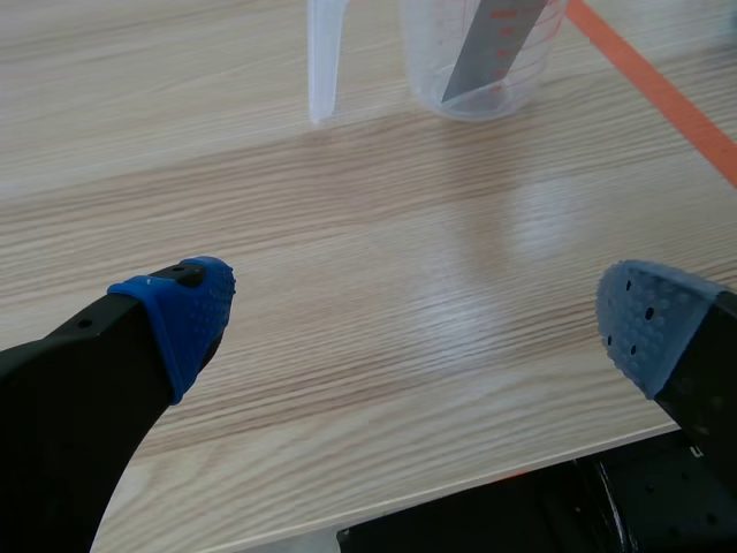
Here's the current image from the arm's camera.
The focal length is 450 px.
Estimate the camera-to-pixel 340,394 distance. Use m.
Measured from the camera, pixel 340,394 is 0.179 m away.
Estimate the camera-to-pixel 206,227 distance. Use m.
Measured from the camera, pixel 206,227 is 0.233 m away.
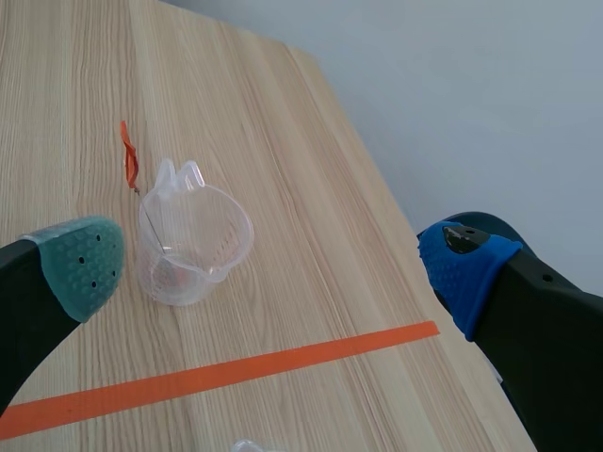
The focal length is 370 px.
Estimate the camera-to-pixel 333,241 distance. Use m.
Measured from the camera, pixel 333,241 is 0.505 m away.
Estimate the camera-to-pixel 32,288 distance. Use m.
Measured from the camera, pixel 32,288 is 0.077 m away.
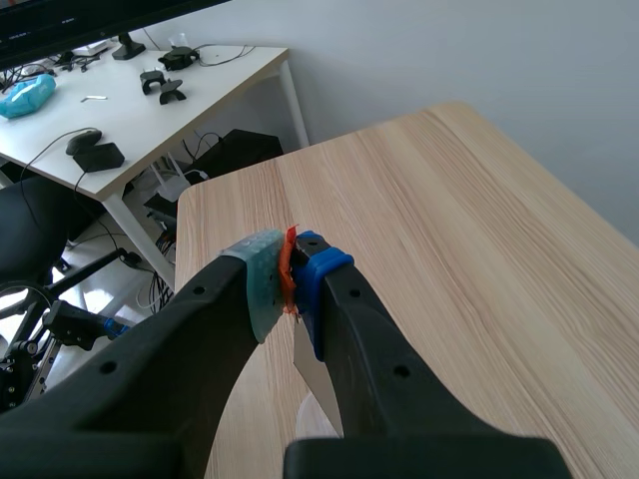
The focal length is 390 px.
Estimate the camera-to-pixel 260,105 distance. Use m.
Measured from the camera, pixel 260,105 is 1.411 m away.
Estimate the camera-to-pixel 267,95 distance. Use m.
Measured from the camera, pixel 267,95 is 1.355 m away.
